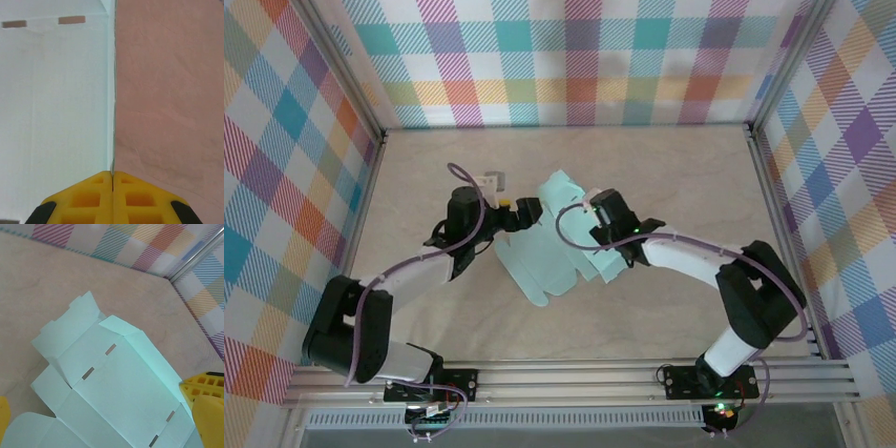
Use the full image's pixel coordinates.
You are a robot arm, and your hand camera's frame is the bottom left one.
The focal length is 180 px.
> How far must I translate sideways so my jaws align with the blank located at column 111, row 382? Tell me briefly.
0.6in to the right, approximately.
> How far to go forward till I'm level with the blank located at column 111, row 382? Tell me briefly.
About 5.1in.
